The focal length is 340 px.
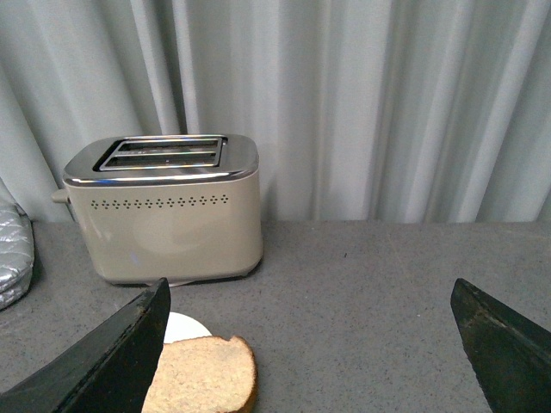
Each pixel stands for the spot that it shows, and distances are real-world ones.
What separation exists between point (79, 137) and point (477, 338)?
0.66 meters

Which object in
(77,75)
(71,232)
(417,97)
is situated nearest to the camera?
(77,75)

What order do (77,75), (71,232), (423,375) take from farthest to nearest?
(71,232)
(77,75)
(423,375)

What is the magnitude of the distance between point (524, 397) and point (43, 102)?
71.6cm

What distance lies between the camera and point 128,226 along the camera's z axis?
439 mm

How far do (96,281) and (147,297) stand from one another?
496mm

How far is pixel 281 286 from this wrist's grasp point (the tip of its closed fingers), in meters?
0.41

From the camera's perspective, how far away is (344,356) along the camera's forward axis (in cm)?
39.9

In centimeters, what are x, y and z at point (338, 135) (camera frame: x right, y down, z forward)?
(11.1, -13.4, 60.9)

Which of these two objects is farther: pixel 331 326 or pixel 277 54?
pixel 277 54

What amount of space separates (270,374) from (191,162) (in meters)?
0.27

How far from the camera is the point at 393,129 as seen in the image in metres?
0.61

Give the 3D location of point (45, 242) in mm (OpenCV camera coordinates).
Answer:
(-410, 56, 603)

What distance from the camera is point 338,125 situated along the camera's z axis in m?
0.60

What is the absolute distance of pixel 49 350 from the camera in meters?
0.41

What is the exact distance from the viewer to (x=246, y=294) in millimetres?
488

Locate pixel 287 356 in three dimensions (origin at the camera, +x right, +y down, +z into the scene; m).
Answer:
(0.013, 0.171, 0.401)

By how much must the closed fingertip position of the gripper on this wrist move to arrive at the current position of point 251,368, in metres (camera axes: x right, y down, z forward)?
(-0.033, 0.139, 0.248)

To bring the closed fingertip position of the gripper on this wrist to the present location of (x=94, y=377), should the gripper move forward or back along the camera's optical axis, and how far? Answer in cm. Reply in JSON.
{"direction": "back", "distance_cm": 3.6}

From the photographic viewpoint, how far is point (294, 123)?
59.2 centimetres

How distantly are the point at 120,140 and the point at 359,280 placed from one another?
0.41 m

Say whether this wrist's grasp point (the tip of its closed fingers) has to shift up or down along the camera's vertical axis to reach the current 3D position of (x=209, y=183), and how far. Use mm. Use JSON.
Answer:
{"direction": "up", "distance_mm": 55}

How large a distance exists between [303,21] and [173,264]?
408 mm

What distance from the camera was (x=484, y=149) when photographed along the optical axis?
0.57 meters

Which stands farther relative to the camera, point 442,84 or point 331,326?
point 442,84

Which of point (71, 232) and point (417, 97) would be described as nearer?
point (417, 97)

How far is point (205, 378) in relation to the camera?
349 millimetres
